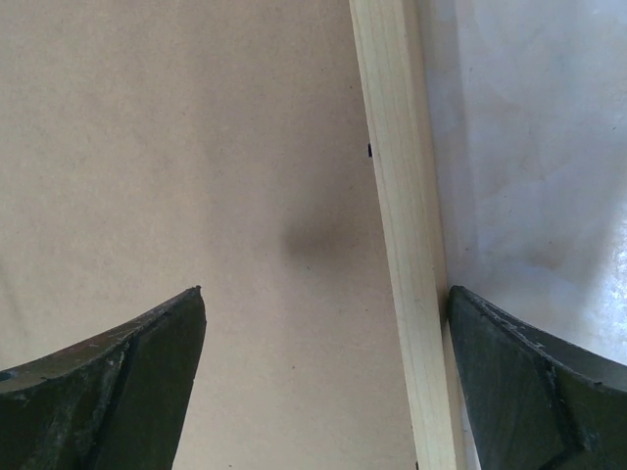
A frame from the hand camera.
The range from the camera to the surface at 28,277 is 27.7 centimetres.
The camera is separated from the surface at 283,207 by 16.6 centimetres.
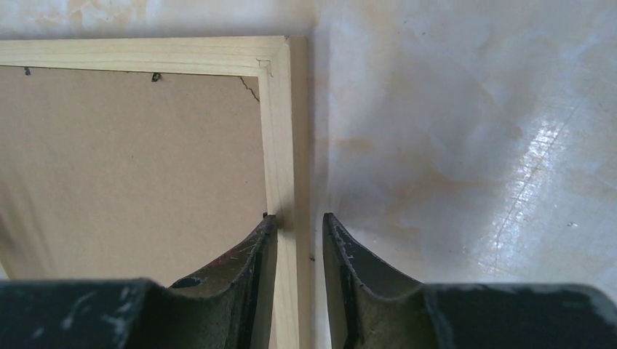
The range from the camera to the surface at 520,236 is 11.7 centimetres.
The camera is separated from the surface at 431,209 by 12.8 centimetres.
